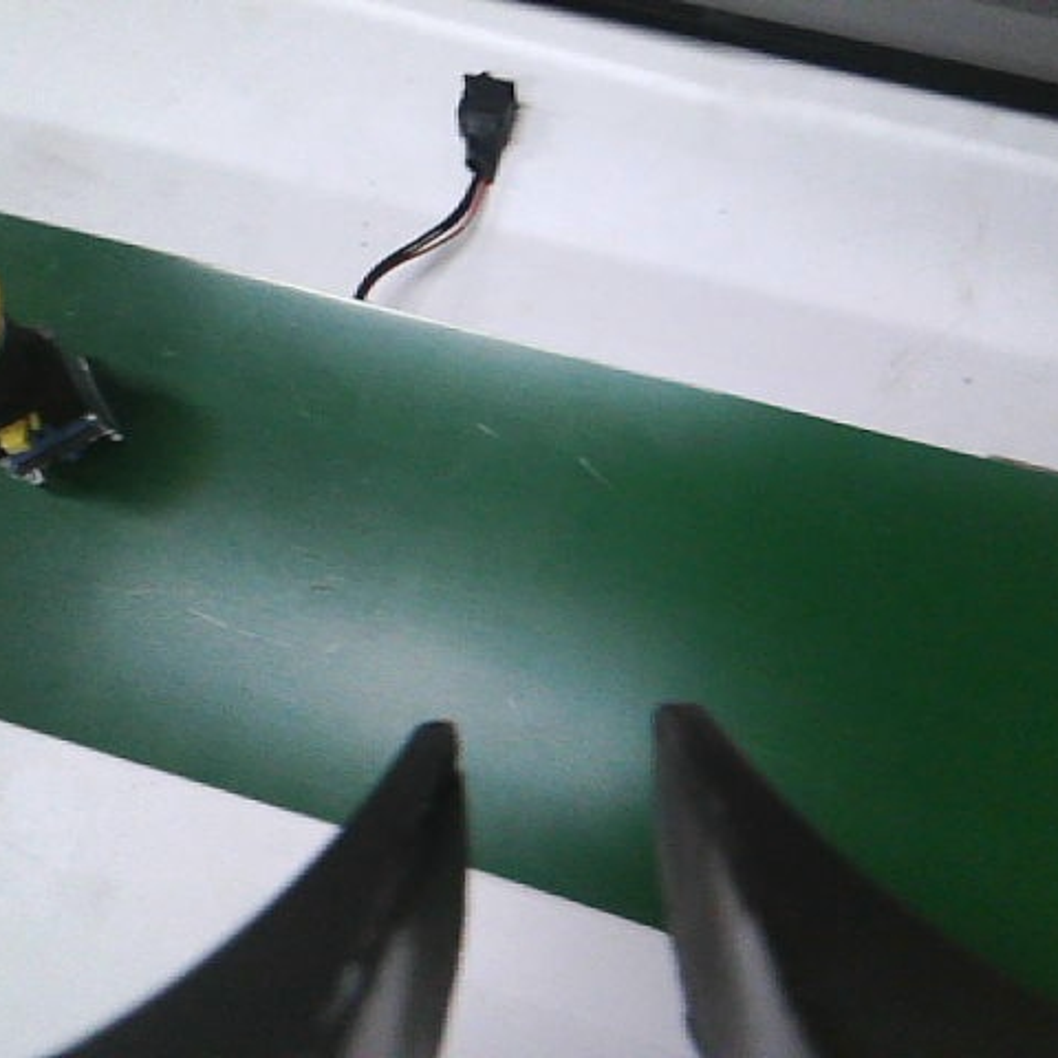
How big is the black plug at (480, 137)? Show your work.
Actual size ≈ 3.7 cm
Edge pixels: (472, 171), (495, 77)
Apparent size = √((495 - 472)² + (171 - 77)²) = 97 px
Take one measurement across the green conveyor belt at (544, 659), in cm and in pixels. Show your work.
Actual size ≈ 14.3 cm
Edge pixels: (492, 870), (615, 374)
Apparent size = √((615 - 492)² + (870 - 374)²) = 511 px
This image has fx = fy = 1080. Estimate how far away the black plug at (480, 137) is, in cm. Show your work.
Depth = focal length · actual size / apparent size = 1080 · 3.7 / 97 = 41.2 cm
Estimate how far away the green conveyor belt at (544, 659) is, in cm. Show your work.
Depth = focal length · actual size / apparent size = 1080 · 14.3 / 511 = 30.2 cm
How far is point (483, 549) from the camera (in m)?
0.31
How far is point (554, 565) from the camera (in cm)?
30.4
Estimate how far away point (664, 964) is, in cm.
33.8
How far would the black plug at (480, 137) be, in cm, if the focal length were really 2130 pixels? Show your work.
Depth = focal length · actual size / apparent size = 2130 · 3.7 / 97 = 81.2 cm
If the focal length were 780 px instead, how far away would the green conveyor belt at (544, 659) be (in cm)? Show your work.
Depth = focal length · actual size / apparent size = 780 · 14.3 / 511 = 21.8 cm
